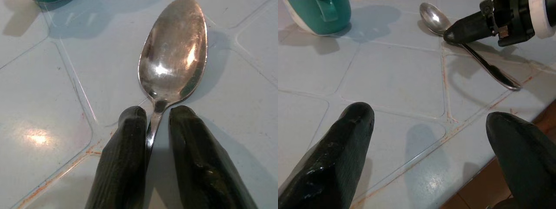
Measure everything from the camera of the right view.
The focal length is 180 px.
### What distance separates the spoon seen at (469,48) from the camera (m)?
0.230 meters.

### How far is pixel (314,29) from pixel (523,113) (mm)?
259 millimeters.

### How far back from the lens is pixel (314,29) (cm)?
22.2 centimeters.

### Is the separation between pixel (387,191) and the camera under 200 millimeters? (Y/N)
Y.

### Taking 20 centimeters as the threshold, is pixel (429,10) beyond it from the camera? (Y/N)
Y.

